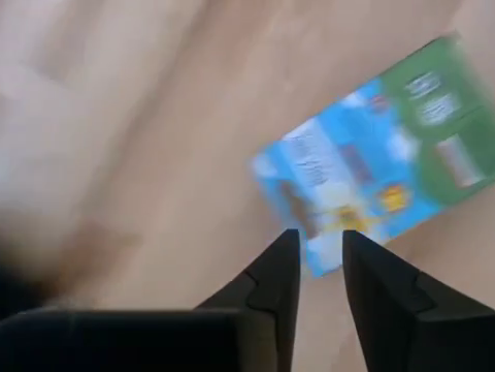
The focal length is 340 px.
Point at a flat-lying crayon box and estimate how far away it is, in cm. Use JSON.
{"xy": [409, 144], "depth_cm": 15.5}
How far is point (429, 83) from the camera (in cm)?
15.5
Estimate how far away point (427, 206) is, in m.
0.154
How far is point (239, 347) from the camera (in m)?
0.036
